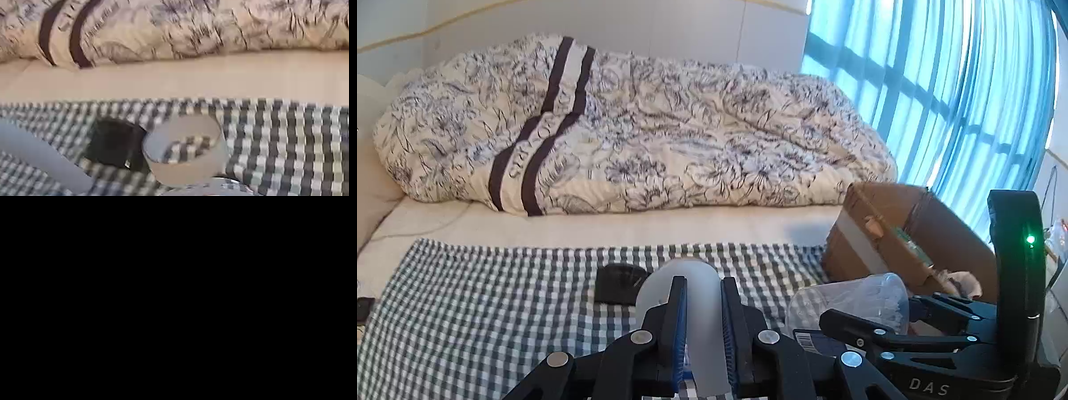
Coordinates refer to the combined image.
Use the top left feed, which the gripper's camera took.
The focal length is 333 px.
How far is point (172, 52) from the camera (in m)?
0.491
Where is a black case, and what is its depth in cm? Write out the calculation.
Position in the image: (113, 143)
Edge pixels: (114, 167), (126, 119)
Size in pixels = √((126 − 114)² + (167 − 119)²) = 49 px
True size ≈ 5.3 cm
Distance = focal length × true size / size in pixels = 333 × 5.3 / 49 = 36.0 cm
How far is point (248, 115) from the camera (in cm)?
36.7
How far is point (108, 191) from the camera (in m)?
0.337
